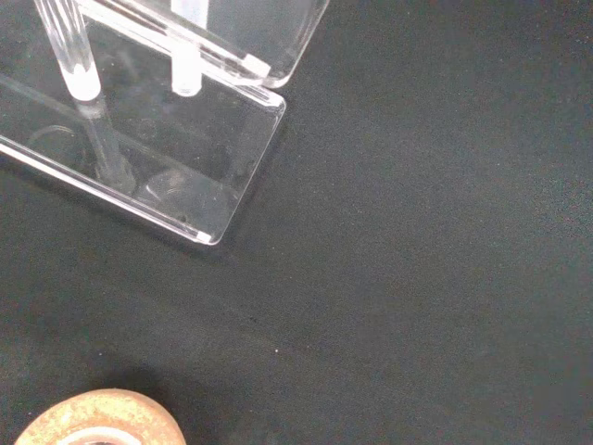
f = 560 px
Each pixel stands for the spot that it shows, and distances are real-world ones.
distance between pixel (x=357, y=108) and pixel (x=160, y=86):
117 mm.
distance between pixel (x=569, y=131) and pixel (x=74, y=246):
314 mm.
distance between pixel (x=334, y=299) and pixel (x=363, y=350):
32 mm.
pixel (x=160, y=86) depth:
322 mm.
